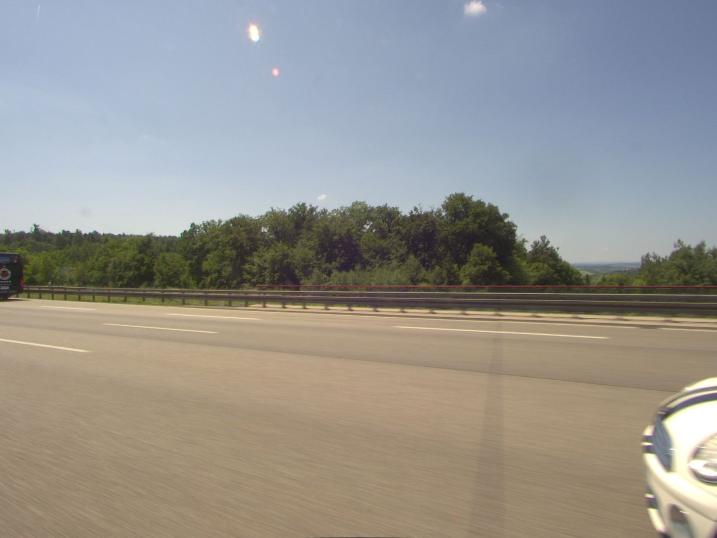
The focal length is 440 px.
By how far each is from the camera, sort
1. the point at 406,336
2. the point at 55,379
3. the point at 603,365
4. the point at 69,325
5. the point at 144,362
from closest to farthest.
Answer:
the point at 55,379 → the point at 603,365 → the point at 144,362 → the point at 406,336 → the point at 69,325

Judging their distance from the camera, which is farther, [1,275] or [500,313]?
[1,275]

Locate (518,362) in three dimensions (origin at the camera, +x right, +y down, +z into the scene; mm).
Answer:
(2952, 1668, 8108)

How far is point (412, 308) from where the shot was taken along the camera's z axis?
1954 cm

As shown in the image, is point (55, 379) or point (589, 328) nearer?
point (55, 379)

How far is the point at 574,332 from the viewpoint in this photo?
41.8ft

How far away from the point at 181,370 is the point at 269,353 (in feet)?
6.72

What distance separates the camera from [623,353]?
357 inches

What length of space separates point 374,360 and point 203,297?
19.1m

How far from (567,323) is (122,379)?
13179 millimetres

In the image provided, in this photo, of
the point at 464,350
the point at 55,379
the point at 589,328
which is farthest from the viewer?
the point at 589,328

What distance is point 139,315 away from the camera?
803 inches

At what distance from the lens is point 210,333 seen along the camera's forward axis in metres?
13.4

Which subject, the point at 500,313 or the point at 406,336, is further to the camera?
the point at 500,313

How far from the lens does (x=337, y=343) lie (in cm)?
1093

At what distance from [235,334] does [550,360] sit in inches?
338

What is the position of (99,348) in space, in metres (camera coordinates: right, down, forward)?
(-6.30, 1.85, 10.64)

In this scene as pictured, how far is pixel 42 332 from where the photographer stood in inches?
558

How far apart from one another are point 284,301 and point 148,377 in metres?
14.7

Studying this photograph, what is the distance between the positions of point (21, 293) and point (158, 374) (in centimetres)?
3190

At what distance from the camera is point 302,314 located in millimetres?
20163

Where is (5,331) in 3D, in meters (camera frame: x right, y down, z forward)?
(-11.85, 2.01, 14.69)

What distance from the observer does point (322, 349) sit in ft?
32.5
